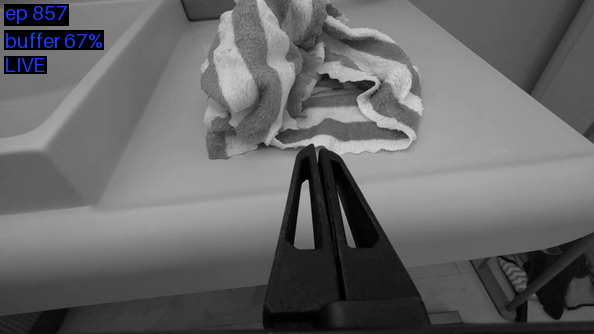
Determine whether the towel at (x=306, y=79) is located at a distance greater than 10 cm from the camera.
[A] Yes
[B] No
A
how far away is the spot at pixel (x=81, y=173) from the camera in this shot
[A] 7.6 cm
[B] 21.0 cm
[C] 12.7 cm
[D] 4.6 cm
B
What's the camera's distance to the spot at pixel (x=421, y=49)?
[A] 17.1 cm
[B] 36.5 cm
B
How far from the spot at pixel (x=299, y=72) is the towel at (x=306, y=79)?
0.9 cm
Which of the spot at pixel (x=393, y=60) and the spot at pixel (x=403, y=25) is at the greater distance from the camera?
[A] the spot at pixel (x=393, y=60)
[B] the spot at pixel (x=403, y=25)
B
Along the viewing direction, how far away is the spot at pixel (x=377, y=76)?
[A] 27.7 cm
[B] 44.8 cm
A
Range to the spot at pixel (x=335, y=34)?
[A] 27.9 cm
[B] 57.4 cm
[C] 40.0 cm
A
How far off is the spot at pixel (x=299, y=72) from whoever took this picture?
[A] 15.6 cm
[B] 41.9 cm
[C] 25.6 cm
C
